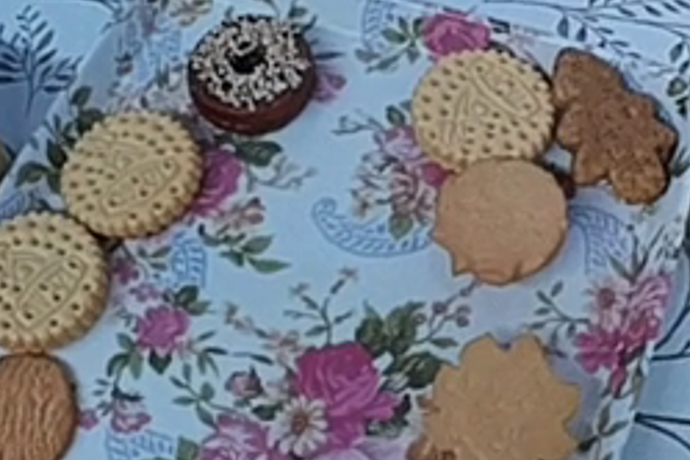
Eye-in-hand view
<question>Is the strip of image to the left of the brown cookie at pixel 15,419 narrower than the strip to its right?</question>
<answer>yes</answer>
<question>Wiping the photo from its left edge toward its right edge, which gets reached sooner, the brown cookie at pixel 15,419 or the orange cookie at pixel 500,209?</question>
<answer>the brown cookie</answer>
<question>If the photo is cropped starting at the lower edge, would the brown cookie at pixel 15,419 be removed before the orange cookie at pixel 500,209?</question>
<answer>yes</answer>
